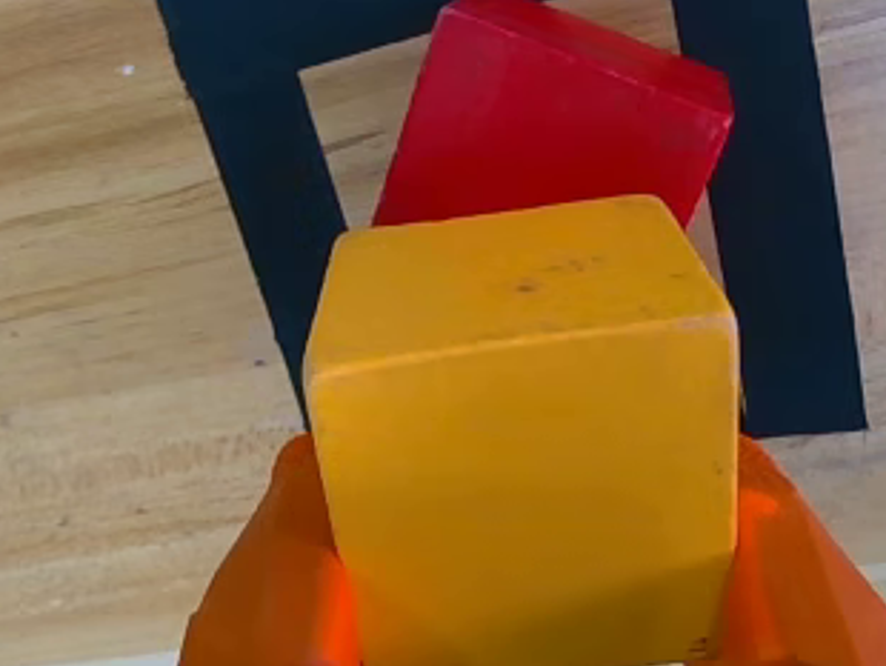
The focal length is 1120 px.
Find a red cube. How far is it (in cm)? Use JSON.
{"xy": [550, 127], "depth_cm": 14.5}
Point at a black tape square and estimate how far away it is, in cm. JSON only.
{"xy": [227, 41], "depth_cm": 18.8}
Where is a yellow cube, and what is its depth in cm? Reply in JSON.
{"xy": [521, 430], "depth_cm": 11.2}
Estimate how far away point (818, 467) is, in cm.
20.0
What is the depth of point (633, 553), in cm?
12.0
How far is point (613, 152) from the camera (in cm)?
14.5
